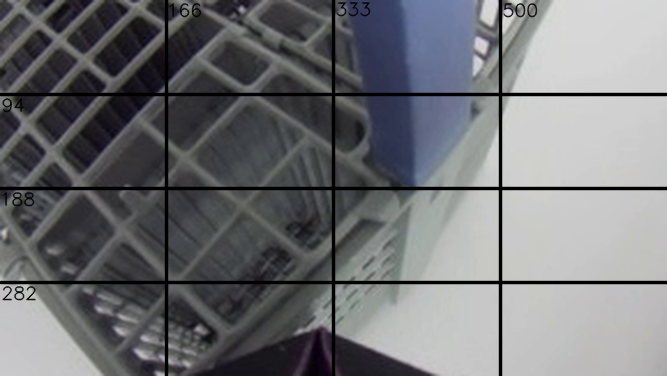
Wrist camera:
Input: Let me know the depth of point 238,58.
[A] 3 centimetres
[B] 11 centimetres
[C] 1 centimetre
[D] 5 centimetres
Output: B
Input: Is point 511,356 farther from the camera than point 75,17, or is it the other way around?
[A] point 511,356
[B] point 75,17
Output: A
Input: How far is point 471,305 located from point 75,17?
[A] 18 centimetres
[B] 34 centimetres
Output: A
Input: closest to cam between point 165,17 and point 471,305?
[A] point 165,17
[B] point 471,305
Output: A
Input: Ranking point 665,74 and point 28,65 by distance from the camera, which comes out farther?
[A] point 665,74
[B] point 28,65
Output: A
